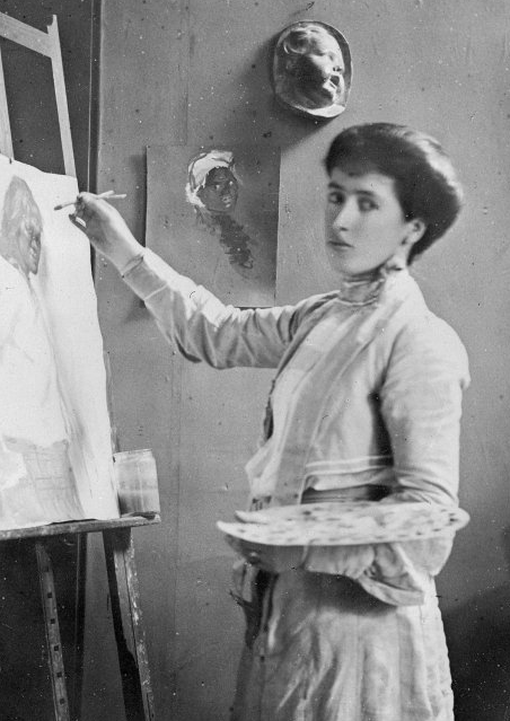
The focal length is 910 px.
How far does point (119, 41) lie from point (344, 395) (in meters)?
0.79

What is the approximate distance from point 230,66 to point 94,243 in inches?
16.8

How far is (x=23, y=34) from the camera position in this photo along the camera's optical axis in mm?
1689

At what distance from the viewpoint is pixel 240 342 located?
1.74 meters

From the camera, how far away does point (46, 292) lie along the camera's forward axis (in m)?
1.64

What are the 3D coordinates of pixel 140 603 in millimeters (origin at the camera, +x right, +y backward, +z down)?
(-219, -1731, 463)

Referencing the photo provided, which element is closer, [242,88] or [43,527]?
[43,527]

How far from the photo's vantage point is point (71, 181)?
67.4 inches

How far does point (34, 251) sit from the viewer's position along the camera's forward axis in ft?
5.34

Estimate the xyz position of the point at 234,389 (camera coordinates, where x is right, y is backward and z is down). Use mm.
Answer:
(-40, -1746, 56)

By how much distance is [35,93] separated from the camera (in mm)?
1780

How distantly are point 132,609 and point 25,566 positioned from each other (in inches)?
9.7

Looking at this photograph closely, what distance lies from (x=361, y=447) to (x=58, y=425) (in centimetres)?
54

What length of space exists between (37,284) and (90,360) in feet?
0.55

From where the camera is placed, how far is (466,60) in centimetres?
179

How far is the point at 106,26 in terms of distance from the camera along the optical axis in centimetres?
175

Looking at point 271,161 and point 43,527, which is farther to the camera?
point 271,161

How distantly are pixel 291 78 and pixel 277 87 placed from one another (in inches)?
1.3

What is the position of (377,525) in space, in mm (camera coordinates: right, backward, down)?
(216, -1607, 291)

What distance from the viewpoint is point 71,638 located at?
1.74 m
